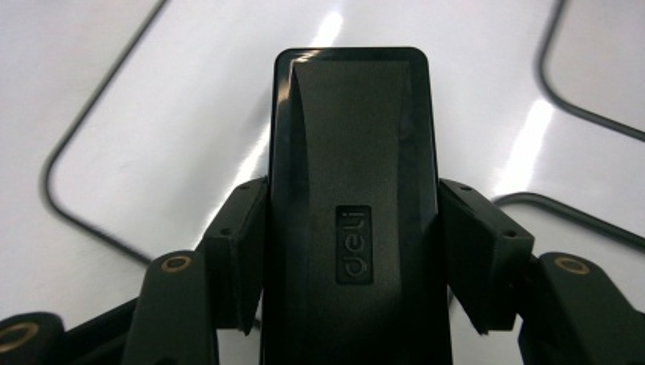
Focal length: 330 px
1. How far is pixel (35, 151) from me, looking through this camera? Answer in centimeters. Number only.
14.0
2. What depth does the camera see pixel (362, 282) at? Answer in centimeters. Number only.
7.6
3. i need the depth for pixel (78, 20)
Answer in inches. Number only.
6.2
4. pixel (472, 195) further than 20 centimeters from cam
no
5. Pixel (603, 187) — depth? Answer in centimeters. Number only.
11.9
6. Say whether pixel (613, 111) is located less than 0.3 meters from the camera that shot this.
yes
